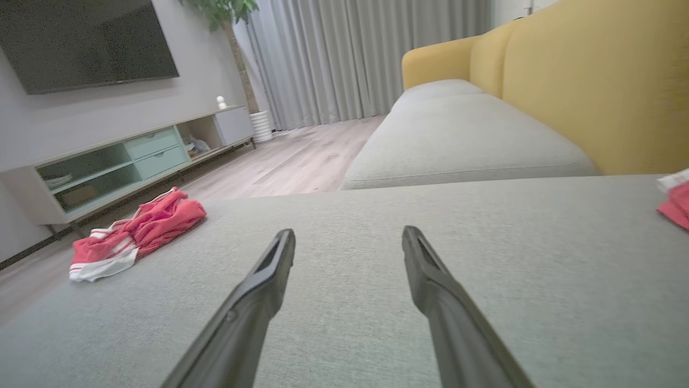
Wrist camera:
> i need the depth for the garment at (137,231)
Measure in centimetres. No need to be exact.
About 42 cm.
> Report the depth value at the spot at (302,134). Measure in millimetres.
Maybe 3360 mm.
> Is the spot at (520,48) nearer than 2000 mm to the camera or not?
yep
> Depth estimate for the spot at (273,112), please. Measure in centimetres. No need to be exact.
It's about 399 cm away.
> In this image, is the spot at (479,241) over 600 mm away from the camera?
nope
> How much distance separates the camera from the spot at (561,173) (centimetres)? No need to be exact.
52 cm.
